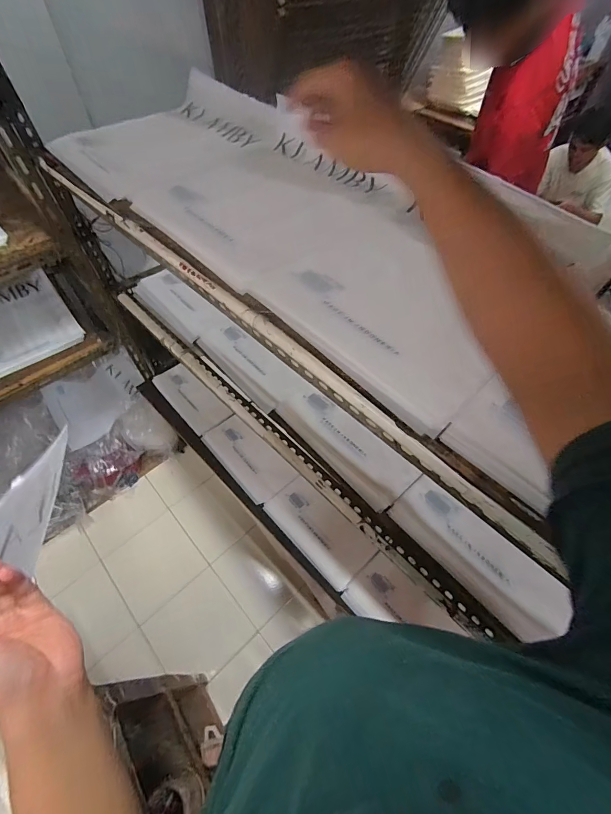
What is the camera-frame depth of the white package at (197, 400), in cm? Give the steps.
Opposite edges: (166, 371), (217, 426)
Actual size across the line of sight ≈ 26.0 cm
Size in pixels = sqrt((217 - 166)^2 + (426 - 371)^2) = 75 px
Focal length ≈ 360 px
Distance = focal length * actual size / size in pixels = 360 * 26.0 / 75 = 124.8 cm
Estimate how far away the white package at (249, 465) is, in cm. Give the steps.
Opposite edges: (221, 423), (280, 491)
Actual size across the line of sight ≈ 27.9 cm
Size in pixels = sqrt((280 - 221)^2 + (491 - 423)^2) = 90 px
Distance = focal length * actual size / size in pixels = 360 * 27.9 / 90 = 111.6 cm
